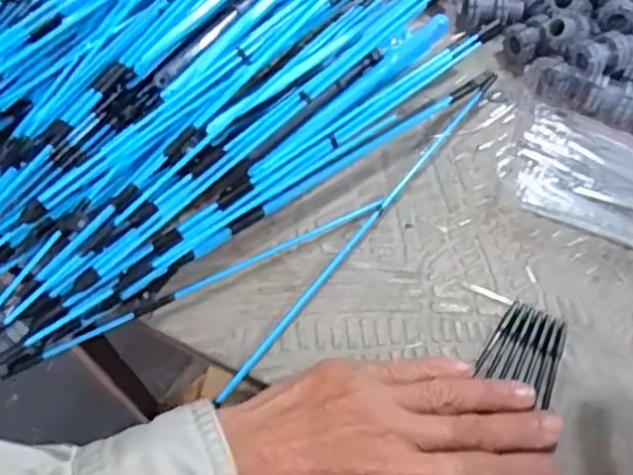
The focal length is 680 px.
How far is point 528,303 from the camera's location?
352 mm

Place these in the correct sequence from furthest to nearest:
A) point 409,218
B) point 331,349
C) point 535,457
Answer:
1. point 409,218
2. point 331,349
3. point 535,457

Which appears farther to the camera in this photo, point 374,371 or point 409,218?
point 409,218

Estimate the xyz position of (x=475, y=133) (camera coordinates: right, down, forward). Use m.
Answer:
(0.096, -0.063, 0.406)

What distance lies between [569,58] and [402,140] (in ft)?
0.375

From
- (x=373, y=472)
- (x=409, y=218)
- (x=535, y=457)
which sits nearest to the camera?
(x=373, y=472)

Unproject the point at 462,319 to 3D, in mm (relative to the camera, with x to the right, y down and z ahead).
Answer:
(76, 42, 349)

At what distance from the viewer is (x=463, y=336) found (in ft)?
1.130

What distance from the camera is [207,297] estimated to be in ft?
1.158

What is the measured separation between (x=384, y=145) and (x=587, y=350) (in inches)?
6.25

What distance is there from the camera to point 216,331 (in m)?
0.346

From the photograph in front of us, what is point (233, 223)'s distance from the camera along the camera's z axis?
0.353 m

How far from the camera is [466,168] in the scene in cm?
39.4

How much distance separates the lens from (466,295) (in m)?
0.356

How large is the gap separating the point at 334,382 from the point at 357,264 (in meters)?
0.077

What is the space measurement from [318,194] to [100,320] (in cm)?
13.4

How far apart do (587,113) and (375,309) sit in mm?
186

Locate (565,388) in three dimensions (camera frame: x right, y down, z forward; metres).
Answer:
(0.124, 0.075, 0.332)

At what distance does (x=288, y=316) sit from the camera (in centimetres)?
34.3

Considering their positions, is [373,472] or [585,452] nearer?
[373,472]

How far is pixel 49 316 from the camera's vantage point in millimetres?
315

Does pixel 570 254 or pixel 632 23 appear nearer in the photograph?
pixel 570 254

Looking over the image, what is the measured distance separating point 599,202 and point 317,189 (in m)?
0.163
